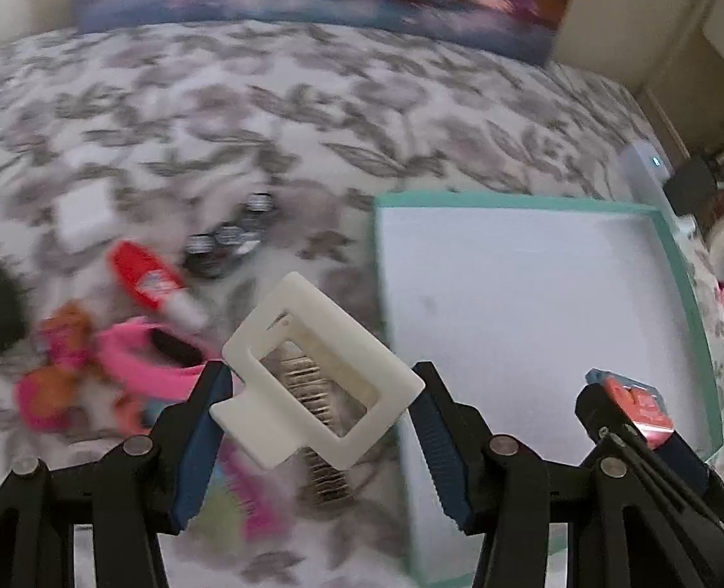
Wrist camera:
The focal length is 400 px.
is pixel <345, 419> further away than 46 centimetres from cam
no

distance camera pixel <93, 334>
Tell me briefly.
Somewhere near 19.5 centimetres.

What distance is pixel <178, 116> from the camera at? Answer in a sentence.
The depth is 27.7 centimetres.

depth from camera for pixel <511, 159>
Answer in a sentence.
That's 31.7 centimetres.

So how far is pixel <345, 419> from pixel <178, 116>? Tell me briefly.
26.8 centimetres or so.

